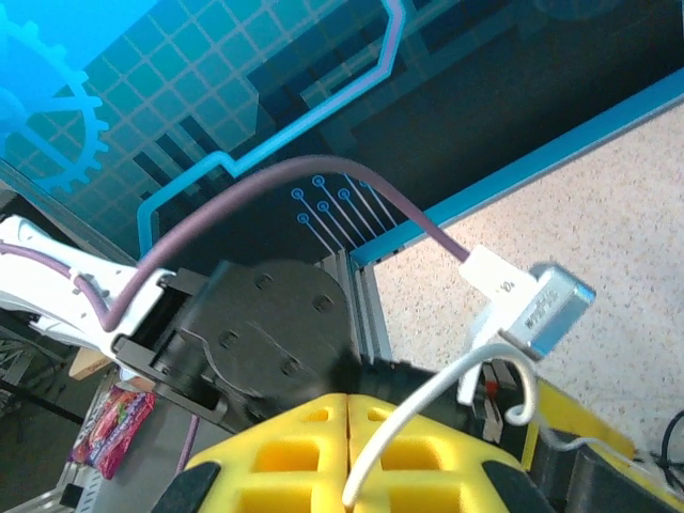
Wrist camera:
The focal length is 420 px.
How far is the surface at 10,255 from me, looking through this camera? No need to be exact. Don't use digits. twenty-eight centimetres
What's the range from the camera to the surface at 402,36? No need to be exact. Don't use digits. forty-eight centimetres
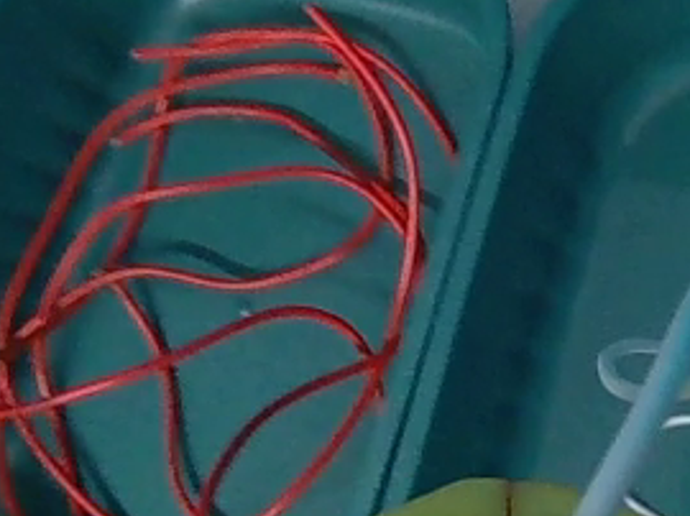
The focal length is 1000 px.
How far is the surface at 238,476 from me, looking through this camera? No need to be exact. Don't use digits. thirty-two centimetres
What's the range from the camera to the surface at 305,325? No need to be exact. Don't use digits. thirty-two centimetres
